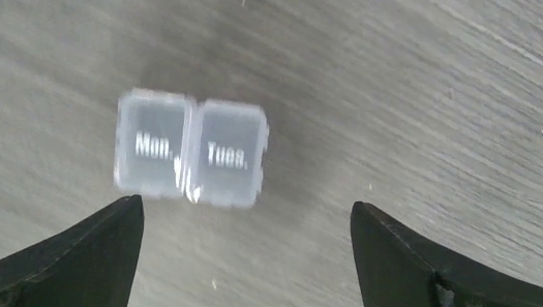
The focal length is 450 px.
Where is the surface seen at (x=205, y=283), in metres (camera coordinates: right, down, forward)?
(-0.032, 0.062, 0.210)

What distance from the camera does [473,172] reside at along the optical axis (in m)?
0.20

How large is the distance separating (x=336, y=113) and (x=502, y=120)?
0.07 m

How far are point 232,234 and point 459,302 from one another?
14.2 cm

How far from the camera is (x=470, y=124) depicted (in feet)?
0.65

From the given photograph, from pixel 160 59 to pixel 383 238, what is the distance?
0.12 m

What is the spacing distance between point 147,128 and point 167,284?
76mm

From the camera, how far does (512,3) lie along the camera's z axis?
18.7 cm

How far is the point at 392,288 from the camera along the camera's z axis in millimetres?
107

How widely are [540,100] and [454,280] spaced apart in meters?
0.15

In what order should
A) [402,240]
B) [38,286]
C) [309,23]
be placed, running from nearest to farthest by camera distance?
[38,286]
[402,240]
[309,23]

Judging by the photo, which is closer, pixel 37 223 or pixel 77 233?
pixel 77 233

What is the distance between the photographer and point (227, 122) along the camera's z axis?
19.3 centimetres

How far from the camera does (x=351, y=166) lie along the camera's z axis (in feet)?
0.66

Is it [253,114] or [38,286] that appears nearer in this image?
[38,286]

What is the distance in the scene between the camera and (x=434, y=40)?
0.621 ft

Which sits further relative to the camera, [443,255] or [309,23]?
[309,23]

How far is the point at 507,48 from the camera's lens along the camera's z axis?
0.19m

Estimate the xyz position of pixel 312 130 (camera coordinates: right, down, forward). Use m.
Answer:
(0.018, -0.010, 0.196)

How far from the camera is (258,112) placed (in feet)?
0.63

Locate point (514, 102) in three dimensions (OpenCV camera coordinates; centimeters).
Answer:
(10.4, -2.2, 19.6)

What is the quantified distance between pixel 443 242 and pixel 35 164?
18.9 cm

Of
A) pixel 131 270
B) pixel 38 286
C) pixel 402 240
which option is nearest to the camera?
pixel 38 286
